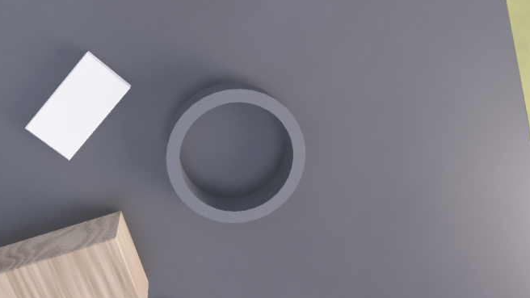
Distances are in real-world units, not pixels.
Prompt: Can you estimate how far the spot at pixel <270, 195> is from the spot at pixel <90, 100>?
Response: 135 millimetres.

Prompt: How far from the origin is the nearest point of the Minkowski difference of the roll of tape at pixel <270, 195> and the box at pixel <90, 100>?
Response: 35 millimetres.

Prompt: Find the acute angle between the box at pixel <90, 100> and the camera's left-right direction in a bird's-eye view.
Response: 47°.

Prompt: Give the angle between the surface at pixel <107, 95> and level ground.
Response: 0°.

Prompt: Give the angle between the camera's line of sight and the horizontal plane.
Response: 71°.

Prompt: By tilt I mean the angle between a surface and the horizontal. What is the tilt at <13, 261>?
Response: 90°.

